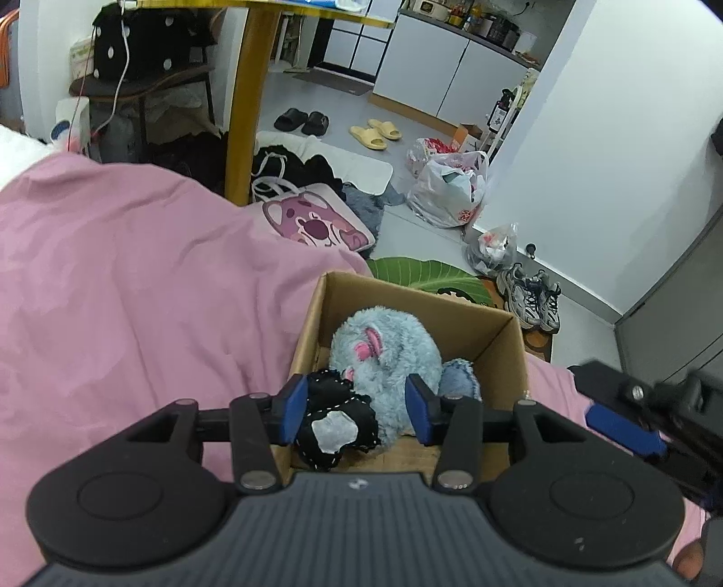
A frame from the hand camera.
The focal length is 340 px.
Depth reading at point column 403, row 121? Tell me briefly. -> Relative to the camera, point column 403, row 121 sits at a depth of 194.2cm.
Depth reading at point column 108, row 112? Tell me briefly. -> Relative to the camera, point column 108, row 112 sits at a depth of 69.1cm.
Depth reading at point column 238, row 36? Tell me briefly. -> Relative to the camera, point column 238, row 36 sits at a depth of 93.8cm.
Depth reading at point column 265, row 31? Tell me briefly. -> Relative to the camera, point column 265, row 31 sits at a depth of 52.4cm.
